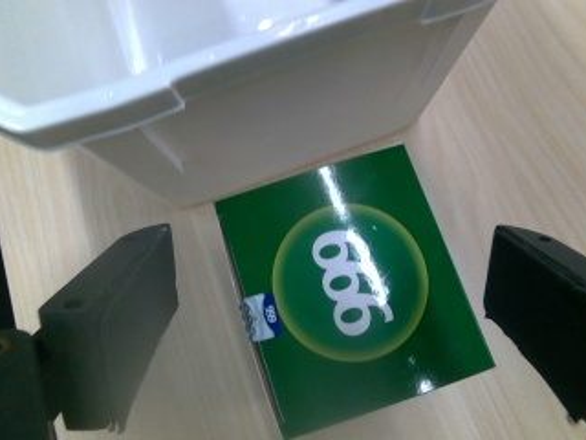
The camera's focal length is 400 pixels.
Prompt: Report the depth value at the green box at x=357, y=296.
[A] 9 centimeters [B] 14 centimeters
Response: B

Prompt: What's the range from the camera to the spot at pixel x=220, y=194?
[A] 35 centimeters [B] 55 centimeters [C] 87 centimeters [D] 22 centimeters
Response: D

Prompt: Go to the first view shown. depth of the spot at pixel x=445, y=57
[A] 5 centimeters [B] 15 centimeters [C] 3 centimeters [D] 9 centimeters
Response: B

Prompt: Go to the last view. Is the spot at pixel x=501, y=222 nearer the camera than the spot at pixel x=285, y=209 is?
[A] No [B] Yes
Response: A

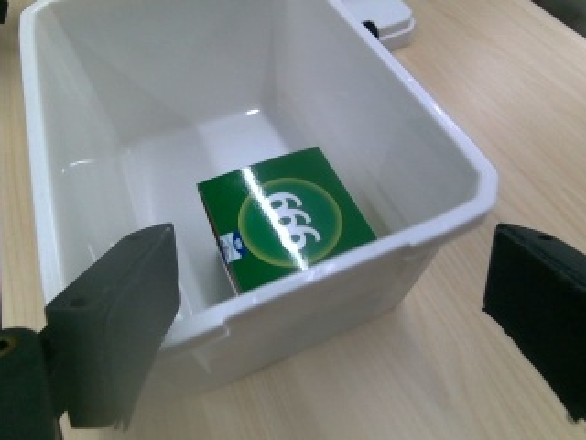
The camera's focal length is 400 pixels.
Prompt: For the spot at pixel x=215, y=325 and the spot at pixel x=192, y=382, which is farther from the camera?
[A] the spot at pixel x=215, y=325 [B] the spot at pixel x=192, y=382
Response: B

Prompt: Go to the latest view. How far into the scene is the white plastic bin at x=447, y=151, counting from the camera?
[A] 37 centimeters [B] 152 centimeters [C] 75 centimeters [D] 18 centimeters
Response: D

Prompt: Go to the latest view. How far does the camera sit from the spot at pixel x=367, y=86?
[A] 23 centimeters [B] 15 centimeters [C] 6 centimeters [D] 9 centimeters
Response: A

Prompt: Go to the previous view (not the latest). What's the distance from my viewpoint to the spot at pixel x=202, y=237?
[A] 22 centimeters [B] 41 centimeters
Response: A

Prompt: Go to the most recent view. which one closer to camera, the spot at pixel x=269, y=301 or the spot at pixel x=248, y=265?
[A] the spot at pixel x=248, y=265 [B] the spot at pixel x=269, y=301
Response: B

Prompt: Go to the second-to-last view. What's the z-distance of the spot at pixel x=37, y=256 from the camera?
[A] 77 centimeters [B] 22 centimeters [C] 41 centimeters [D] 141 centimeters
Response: B

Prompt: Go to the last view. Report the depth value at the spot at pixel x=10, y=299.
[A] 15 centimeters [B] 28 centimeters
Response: B

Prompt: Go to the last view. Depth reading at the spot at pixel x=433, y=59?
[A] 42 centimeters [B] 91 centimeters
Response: A

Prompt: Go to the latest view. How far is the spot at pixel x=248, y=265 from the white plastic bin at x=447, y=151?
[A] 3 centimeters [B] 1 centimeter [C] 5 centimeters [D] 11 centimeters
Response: D

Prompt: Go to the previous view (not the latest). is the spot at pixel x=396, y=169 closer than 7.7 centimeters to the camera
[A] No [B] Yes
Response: A

